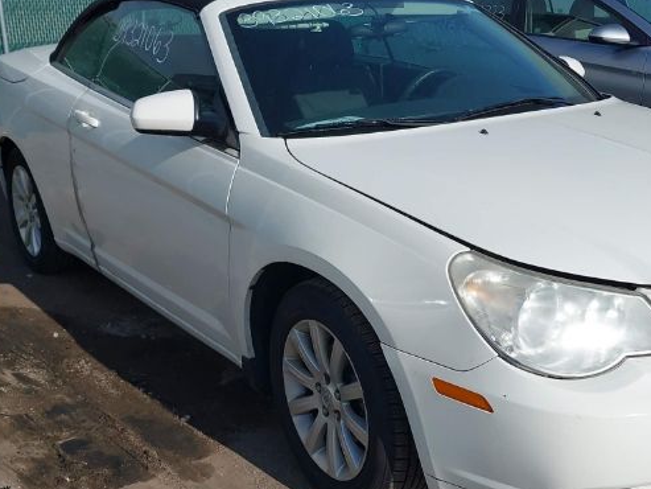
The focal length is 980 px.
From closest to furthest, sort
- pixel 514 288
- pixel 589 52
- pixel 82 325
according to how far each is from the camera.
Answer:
pixel 514 288
pixel 82 325
pixel 589 52

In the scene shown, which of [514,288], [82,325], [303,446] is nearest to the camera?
[514,288]

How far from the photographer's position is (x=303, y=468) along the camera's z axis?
133 inches

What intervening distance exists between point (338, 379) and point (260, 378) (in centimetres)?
55

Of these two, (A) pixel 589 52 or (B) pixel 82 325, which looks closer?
(B) pixel 82 325

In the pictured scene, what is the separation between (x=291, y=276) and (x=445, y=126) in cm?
83

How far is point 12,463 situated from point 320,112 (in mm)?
1719

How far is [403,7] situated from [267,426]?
192cm

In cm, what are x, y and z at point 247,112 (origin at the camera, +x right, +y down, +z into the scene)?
(-28, -47, 358)

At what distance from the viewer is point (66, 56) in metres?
5.19

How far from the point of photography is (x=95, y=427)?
3896 mm

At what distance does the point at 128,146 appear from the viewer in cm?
415

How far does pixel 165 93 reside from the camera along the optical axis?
12.2 ft

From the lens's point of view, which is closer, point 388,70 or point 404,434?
point 404,434

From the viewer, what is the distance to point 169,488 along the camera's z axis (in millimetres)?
3450

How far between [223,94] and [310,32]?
517mm

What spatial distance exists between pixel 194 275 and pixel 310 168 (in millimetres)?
802

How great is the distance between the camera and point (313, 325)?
10.3 ft

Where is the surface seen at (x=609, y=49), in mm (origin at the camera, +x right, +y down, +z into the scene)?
(2093, -1435, 7191)

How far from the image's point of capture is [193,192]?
3687mm

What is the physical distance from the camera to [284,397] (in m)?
3.41

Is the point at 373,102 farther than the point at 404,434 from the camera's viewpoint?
Yes

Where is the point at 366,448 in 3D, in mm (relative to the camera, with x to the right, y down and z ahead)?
(127, 630, 3003)
